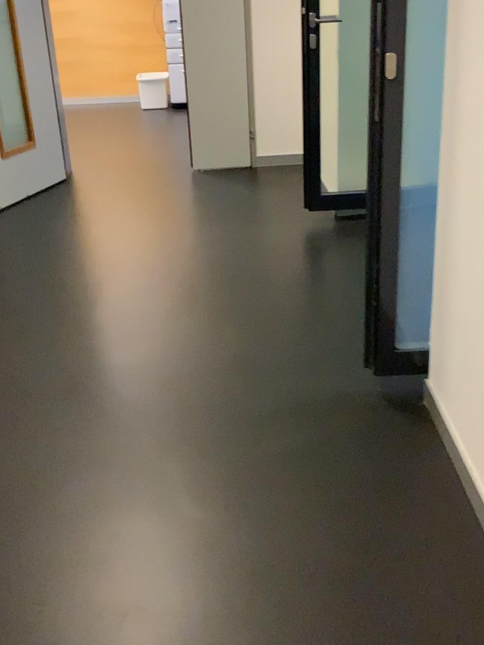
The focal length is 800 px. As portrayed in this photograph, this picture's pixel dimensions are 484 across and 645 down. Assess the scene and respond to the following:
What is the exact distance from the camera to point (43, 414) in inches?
107

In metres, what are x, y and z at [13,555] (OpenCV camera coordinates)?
(-0.58, 0.59, 2.07)

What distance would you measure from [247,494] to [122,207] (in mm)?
3054

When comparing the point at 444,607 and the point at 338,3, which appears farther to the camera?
the point at 338,3

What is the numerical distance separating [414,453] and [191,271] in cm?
177

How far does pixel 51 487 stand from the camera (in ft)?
7.65

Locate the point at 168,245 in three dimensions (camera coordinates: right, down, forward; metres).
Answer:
(-0.39, -0.41, 4.23)

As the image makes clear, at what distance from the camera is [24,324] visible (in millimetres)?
3410

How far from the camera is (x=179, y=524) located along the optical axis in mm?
2147

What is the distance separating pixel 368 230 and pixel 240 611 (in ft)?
3.90

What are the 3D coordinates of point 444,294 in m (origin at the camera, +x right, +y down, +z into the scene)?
(0.59, -0.08, 2.34)

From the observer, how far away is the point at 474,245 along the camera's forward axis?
6.66 feet

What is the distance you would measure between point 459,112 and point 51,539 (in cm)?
154

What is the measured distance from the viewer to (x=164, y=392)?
280 centimetres

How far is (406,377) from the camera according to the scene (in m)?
2.62

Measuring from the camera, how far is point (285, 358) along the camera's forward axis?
2.98 metres

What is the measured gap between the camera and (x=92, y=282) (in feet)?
12.5

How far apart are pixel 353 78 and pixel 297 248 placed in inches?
35.4

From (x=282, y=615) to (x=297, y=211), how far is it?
3.13 meters
